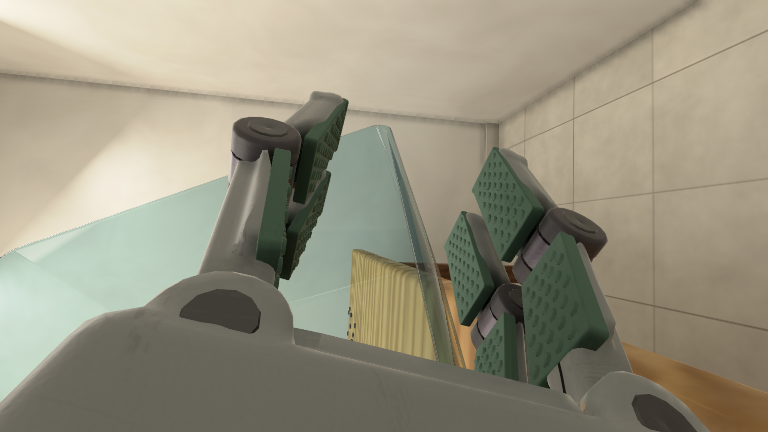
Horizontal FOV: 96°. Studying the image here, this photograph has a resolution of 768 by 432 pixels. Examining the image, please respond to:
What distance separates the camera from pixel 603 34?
38.92 inches

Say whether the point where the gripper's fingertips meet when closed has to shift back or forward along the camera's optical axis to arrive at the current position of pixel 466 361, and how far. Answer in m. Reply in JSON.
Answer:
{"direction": "forward", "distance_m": 0.167}

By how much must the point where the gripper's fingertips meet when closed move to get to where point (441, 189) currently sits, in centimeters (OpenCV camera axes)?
(27.7, -12.5, 159.0)

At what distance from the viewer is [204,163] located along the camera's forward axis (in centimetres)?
152.8

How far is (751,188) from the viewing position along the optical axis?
2.353 ft

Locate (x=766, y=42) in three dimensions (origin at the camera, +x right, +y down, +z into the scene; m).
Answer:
(0.773, -0.351, 0.705)

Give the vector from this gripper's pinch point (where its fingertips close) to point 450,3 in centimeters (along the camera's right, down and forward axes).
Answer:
(16.2, -53.3, 75.6)

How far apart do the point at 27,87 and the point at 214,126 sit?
2.377ft

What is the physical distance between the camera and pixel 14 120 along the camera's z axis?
140.6 centimetres

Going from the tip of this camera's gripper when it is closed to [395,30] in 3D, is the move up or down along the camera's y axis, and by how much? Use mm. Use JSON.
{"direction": "up", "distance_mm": 531}

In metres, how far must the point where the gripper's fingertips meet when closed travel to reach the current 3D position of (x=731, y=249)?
0.965

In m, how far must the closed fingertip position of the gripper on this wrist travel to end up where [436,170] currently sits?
1.625

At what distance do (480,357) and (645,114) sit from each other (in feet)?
3.774

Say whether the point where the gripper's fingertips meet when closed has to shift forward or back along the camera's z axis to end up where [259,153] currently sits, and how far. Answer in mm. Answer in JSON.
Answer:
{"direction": "back", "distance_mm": 51}

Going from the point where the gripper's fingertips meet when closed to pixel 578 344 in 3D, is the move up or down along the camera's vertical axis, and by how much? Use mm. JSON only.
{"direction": "down", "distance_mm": 28}

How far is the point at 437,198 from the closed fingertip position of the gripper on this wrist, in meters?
1.607

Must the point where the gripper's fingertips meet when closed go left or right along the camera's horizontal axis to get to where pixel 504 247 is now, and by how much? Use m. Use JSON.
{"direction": "right", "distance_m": 0.030}

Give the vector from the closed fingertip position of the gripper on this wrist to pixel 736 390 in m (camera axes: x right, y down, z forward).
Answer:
(0.126, 0.071, 0.002)

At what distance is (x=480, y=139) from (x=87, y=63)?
1.670 meters

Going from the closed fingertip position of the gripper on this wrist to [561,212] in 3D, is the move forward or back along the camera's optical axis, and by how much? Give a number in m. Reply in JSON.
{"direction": "back", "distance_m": 0.035}
